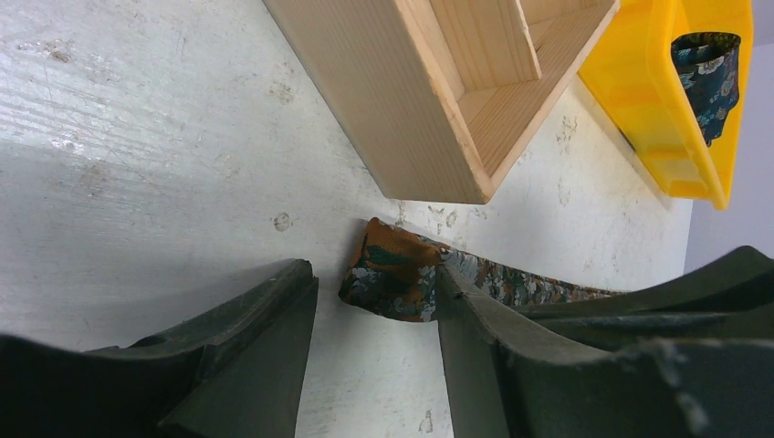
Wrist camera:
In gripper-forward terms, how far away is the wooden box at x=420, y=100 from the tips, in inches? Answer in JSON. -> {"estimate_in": 1.0}
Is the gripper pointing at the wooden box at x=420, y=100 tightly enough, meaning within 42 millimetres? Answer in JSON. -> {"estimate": false}
